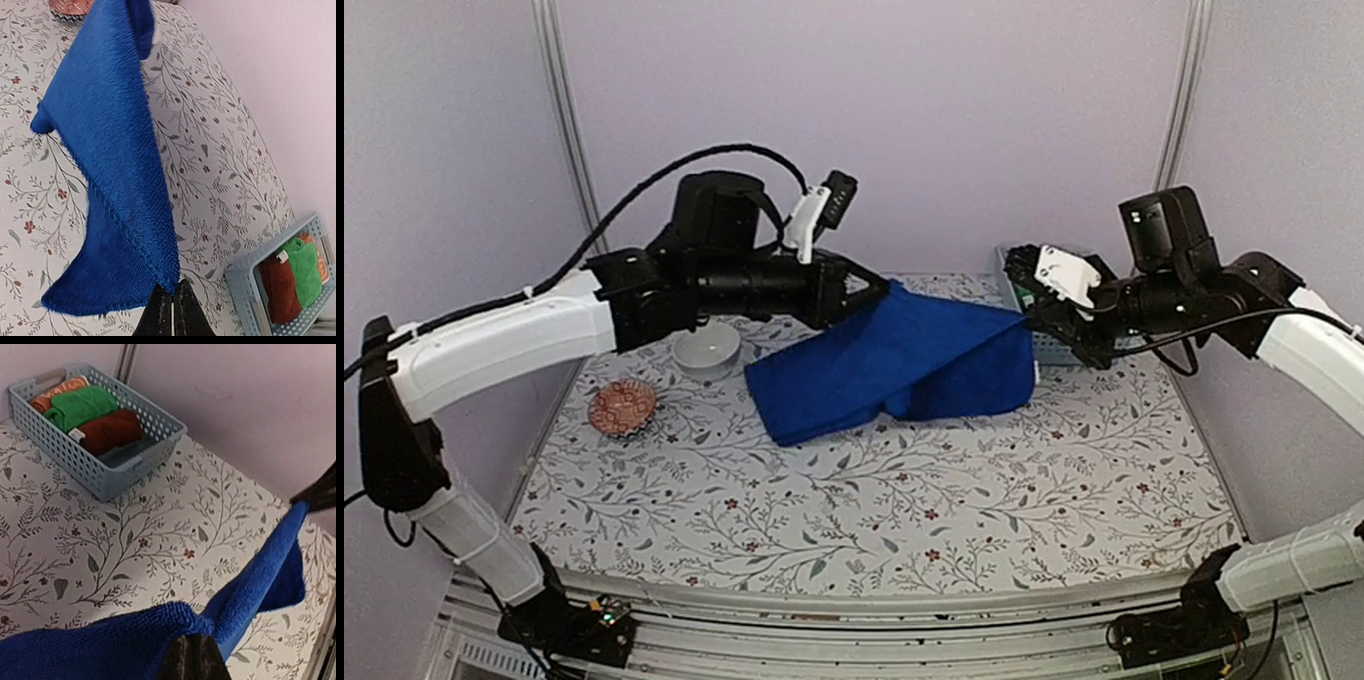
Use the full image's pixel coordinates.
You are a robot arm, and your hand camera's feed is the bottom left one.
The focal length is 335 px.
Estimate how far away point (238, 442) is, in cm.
76.9
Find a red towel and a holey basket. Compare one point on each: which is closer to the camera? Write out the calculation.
Red towel: pixel (111, 431), depth ≈ 58.5 cm
Holey basket: pixel (68, 449), depth ≈ 51.7 cm
Depths: 51.7 < 58.5
Closer to the camera: holey basket
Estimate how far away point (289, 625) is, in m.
0.48
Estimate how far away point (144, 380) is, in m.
0.83
